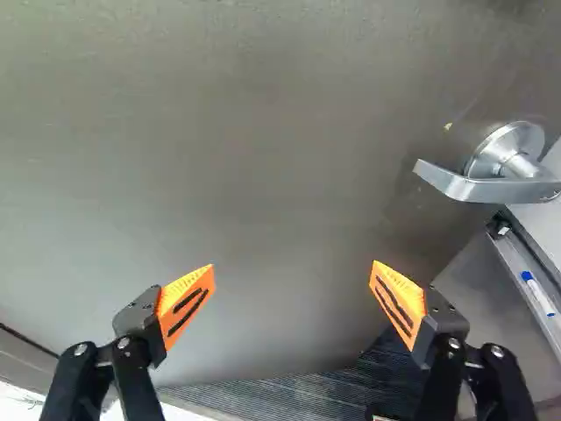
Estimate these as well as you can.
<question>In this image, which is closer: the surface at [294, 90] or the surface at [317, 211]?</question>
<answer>surface at [294, 90]</answer>
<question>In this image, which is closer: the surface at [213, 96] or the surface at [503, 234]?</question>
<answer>surface at [213, 96]</answer>
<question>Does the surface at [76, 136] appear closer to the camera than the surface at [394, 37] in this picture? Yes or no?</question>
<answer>no</answer>
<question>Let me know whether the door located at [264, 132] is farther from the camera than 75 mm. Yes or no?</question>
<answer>yes</answer>
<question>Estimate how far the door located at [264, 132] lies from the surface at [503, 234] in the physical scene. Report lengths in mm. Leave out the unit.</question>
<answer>774</answer>
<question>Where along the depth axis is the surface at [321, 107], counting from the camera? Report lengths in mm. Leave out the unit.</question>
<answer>177</answer>
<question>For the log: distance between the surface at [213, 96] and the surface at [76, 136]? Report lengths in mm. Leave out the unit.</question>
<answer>125</answer>
